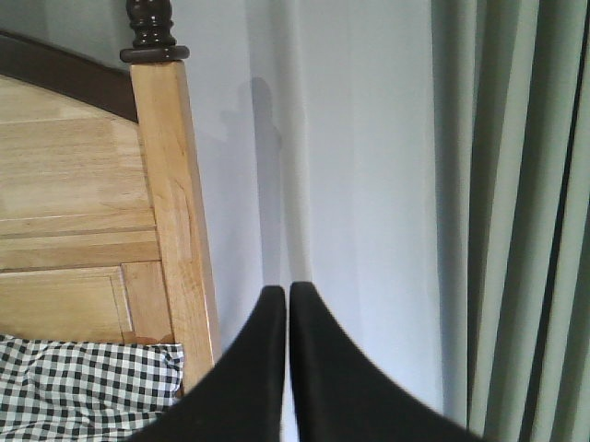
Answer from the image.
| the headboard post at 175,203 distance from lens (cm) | 67.7 |
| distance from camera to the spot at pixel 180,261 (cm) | 70.5 |
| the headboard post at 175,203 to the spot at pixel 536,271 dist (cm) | 71.5 |
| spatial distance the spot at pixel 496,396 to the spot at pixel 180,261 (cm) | 80.9 |
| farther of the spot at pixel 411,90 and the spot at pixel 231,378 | spot at pixel 411,90 |
